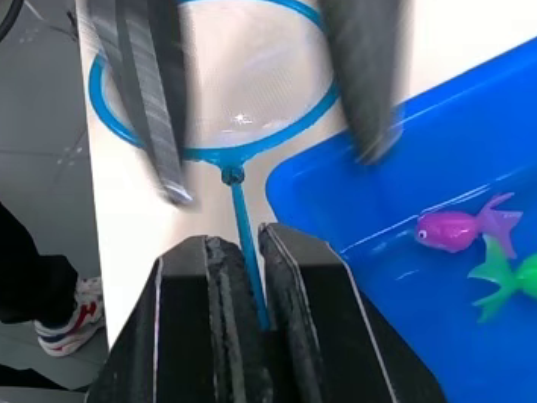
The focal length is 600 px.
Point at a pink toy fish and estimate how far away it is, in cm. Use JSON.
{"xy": [446, 231], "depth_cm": 23.1}
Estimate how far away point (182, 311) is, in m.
0.069
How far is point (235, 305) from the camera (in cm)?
7.2
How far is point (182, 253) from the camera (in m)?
0.084
